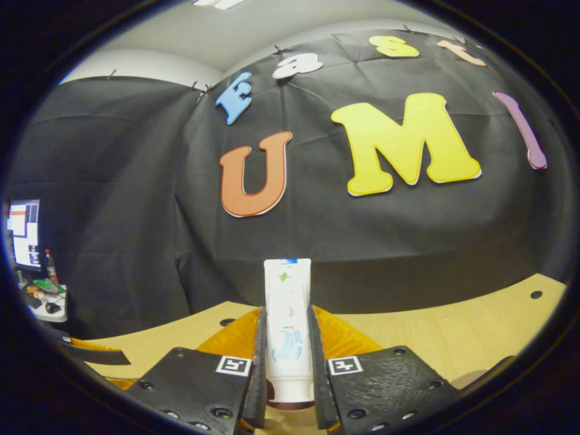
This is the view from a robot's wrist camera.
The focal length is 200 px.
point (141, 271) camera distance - 63.4cm
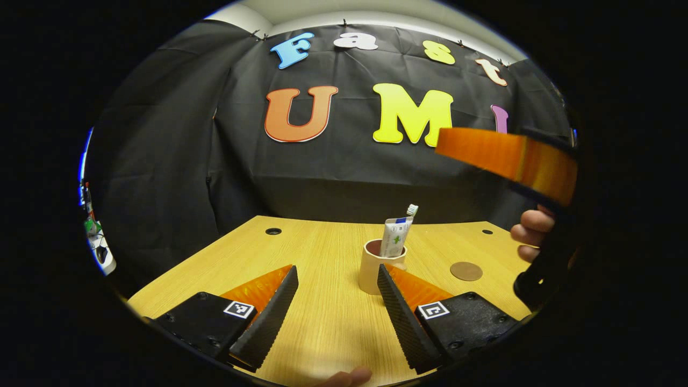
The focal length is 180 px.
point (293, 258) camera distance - 35.0cm
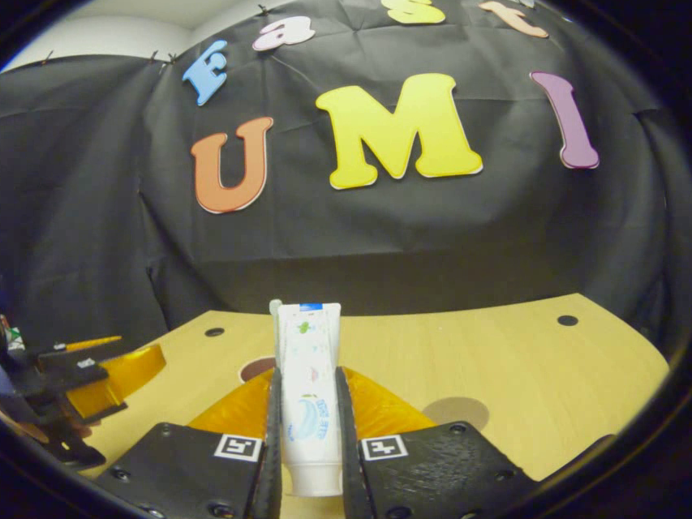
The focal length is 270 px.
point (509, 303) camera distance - 52.8cm
